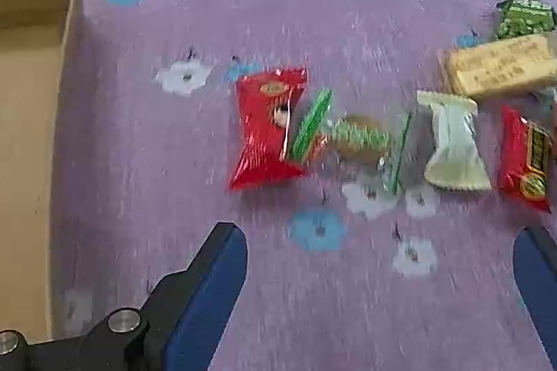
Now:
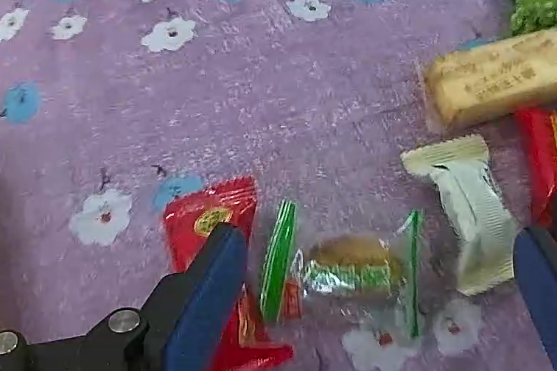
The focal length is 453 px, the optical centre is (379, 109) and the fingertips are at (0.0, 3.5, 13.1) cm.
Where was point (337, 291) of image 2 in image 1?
[350, 145]
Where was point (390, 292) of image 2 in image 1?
[384, 155]
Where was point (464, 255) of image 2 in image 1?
[435, 156]
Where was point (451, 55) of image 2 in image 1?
[463, 49]
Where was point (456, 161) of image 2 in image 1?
[450, 105]
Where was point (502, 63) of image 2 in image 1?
[500, 60]
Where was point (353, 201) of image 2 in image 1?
[366, 105]
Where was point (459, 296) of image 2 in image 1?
[427, 182]
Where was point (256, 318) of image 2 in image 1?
[289, 154]
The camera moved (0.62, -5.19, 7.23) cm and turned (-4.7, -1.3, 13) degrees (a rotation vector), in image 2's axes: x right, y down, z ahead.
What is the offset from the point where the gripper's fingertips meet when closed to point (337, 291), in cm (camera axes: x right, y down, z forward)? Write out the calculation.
Same point in image 1: (350, 145)
Lens distortion: large, but it has little effect on this depth
Corrected for the turn = (350, 145) rotated by (4.7, 1.3, -13) degrees = (365, 112)
Parallax in y = 112 - 291 = -179 px
Pixels from centre = 112 - 109 = 3 px
Depth = (focal length * move down - pixels from centre * move ahead) / parallax = (453 * (-5.19) - 3 * 7.23) / (-179) = (-2351.07 - 21.69) / (-179) = -2372.76 / (-179) = 13.3 cm
Right of the camera: about -1.3 cm
Down from the camera: about 5.7 cm
Offset = (right, down, depth) - fingertips = (-1.3, 5.7, 13.3) - (0.0, 3.5, 13.1) = (-1.3, 2.2, 0.2) cm
Between the fingers? no
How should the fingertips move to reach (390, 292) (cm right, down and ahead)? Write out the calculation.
Same point in image 1: (384, 155)
Lens distortion: small
Corrected for the turn = (384, 155) rotated by (4.7, 1.3, -13) degrees = (400, 115)
Parallax in y = 115 - 292 = -177 px
Pixels from centre = 115 - 109 = 6 px
Depth = (focal length * move down - pixels from centre * move ahead) / parallax = (453 * (-5.19) - 6 * 7.23) / (-177) = (-2351.07 - 43.38) / (-177) = -2394.45 / (-177) = 13.5 cm
Right of the camera: about 0.3 cm
Down from the camera: about 5.8 cm
Offset = (right, down, depth) - fingertips = (0.3, 5.8, 13.5) - (0.0, 3.5, 13.1) = (0.3, 2.3, 0.4) cm
Between the fingers? no
